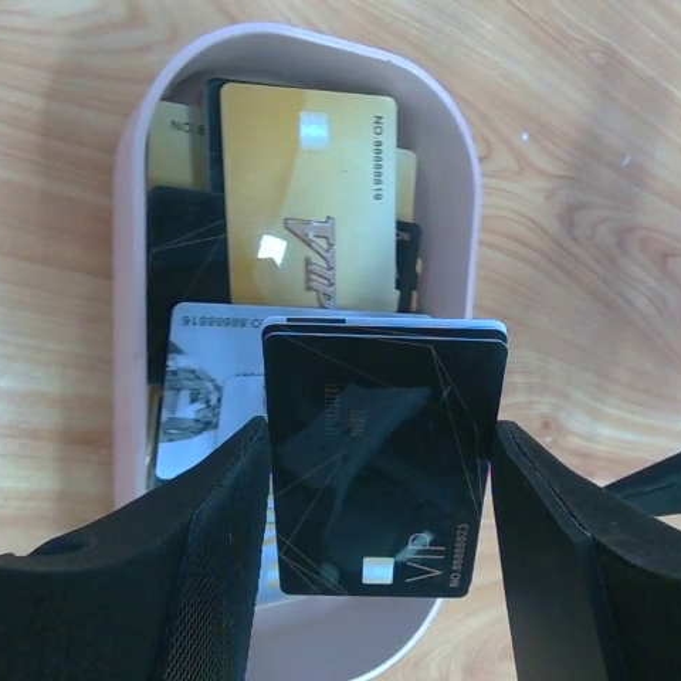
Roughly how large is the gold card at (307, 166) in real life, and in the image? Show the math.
Actual size ≈ 6.1 cm
Opposite edges: (307, 90), (307, 305)
Size in pixels = 305 - 90 = 215 px
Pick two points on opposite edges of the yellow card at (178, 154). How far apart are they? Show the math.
Actual size ≈ 2.2 cm
Opposite edges: (178, 104), (178, 186)
Size in pixels = 186 - 104 = 82 px
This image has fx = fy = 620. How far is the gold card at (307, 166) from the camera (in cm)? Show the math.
Depth = focal length · actual size / size in pixels = 620 · 6.1 / 215 = 17.6 cm
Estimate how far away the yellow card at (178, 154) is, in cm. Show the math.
Depth = focal length · actual size / size in pixels = 620 · 2.2 / 82 = 16.6 cm
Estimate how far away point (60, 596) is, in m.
0.049
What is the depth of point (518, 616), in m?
0.118
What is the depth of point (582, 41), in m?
0.261
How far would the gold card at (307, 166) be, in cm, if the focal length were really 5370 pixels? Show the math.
Depth = focal length · actual size / size in pixels = 5370 · 6.1 / 215 = 152.4 cm
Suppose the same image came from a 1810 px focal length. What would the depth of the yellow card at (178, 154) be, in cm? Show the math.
Depth = focal length · actual size / size in pixels = 1810 · 2.2 / 82 = 48.6 cm
